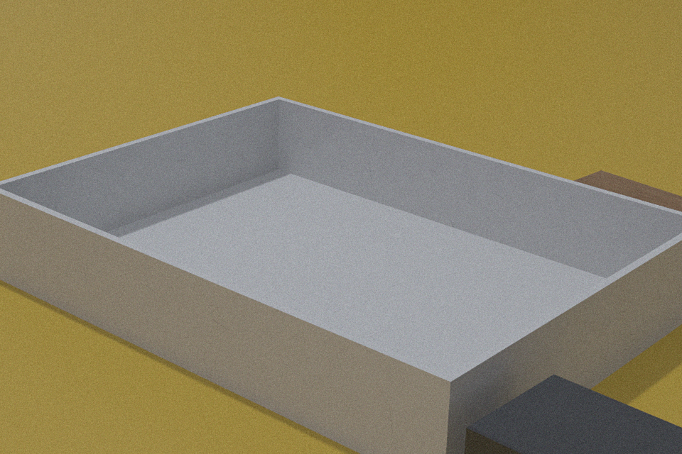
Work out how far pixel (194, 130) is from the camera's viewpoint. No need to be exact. approximately 73 cm
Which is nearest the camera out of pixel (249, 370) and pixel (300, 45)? pixel (249, 370)
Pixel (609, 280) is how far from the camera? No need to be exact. approximately 55 cm
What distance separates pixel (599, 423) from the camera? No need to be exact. approximately 46 cm
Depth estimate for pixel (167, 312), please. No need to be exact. approximately 57 cm
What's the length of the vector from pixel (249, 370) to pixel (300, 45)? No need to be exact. approximately 57 cm
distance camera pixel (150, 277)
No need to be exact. approximately 57 cm
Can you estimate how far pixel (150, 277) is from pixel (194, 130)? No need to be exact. approximately 18 cm
